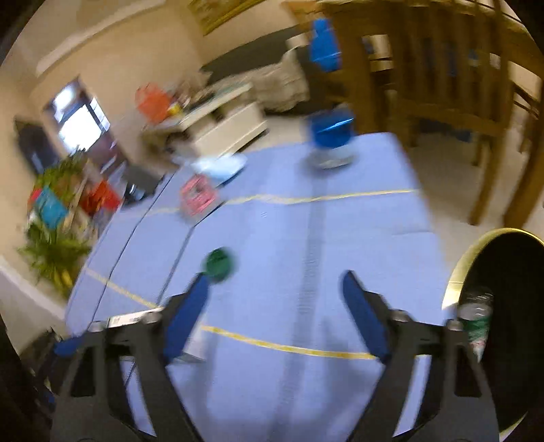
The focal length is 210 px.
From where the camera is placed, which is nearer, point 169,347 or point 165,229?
point 169,347

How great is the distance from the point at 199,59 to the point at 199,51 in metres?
0.163

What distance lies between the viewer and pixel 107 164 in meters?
2.505

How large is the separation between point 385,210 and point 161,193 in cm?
38.6

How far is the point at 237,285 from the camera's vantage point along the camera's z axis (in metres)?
0.179

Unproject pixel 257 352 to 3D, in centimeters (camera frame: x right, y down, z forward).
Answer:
(-1.3, 9.8, 13.2)

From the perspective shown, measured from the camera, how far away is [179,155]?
1567 millimetres

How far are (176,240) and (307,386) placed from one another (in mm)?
225

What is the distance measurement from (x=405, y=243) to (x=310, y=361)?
0.119 meters

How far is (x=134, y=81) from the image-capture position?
7.064ft

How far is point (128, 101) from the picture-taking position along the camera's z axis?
7.324 feet

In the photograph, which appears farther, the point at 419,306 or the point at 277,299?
the point at 277,299

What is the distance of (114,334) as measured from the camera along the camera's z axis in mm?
64

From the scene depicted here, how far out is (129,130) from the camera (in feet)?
8.060

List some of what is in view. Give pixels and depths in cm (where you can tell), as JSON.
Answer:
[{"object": "green cap", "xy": [219, 264], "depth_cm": 18.7}, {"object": "black trash bin", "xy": [503, 306]}, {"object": "white low shelf", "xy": [218, 126], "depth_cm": 125.1}, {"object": "green-labelled bottle", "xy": [476, 320]}]

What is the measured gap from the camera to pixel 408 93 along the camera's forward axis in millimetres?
425

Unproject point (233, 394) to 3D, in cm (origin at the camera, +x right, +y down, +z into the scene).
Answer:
(-2.9, 12.7, 11.0)
